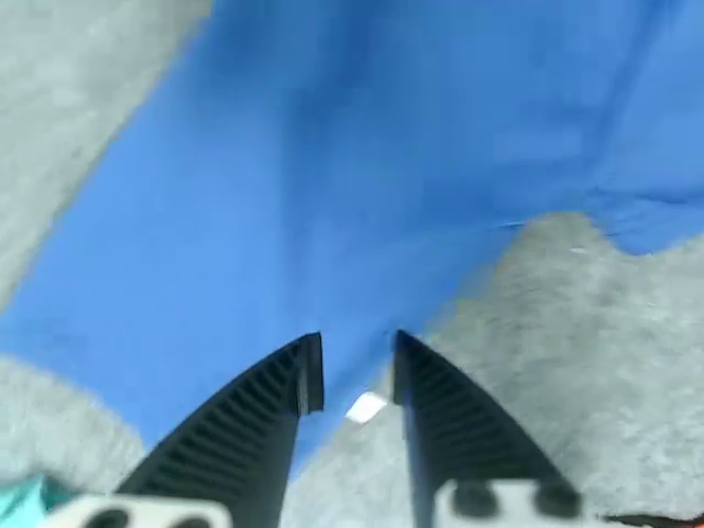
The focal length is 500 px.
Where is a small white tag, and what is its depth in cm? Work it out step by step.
Pixel: (365, 408)
Endpoints: (352, 421), (378, 395)
Size in pixels = √((378 - 352)² + (421 - 395)²) = 37 px
True size ≈ 1.8 cm
Depth = focal length × true size / size in pixels = 500 × 1.8 / 37 = 24.3 cm
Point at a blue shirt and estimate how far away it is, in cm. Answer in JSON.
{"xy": [331, 177], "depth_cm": 19.7}
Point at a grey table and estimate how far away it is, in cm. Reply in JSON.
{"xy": [594, 319], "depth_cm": 21.4}
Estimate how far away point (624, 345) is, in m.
0.218
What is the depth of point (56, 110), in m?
0.193
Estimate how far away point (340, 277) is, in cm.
21.1
